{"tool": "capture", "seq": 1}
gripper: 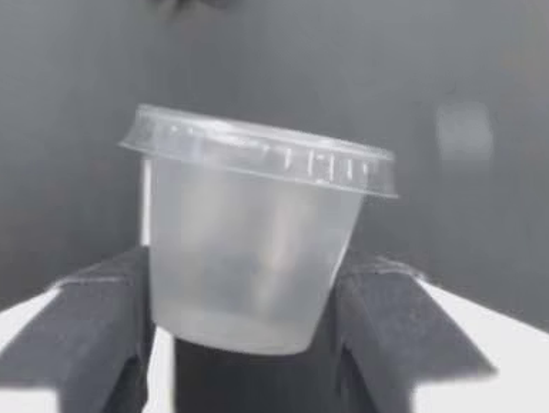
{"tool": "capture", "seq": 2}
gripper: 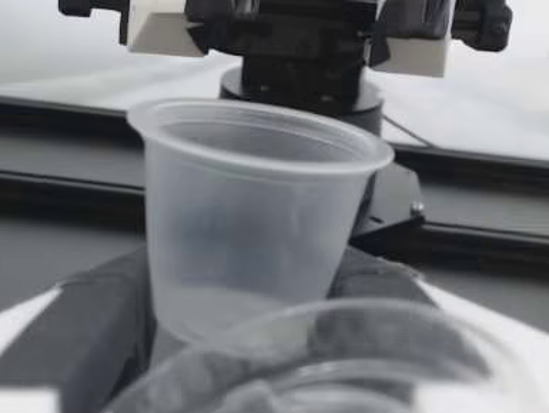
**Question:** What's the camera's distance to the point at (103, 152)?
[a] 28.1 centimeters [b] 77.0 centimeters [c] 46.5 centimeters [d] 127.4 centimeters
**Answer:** [b]

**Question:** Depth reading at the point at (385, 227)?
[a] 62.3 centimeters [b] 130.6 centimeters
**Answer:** [a]

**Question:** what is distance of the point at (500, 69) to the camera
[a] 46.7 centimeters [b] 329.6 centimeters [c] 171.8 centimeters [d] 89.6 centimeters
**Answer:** [d]

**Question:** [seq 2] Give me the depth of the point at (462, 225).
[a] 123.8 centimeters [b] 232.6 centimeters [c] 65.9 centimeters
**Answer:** [c]

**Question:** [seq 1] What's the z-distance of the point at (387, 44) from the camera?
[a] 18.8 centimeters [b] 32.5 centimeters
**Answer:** [b]

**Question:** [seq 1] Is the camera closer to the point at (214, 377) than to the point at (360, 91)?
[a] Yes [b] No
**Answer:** [a]

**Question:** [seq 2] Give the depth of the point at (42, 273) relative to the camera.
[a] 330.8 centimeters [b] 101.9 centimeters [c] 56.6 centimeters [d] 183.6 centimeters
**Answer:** [c]

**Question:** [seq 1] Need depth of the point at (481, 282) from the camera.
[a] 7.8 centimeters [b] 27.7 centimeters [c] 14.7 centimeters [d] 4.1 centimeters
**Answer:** [b]

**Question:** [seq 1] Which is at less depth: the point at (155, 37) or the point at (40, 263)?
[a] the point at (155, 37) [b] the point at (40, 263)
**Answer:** [b]

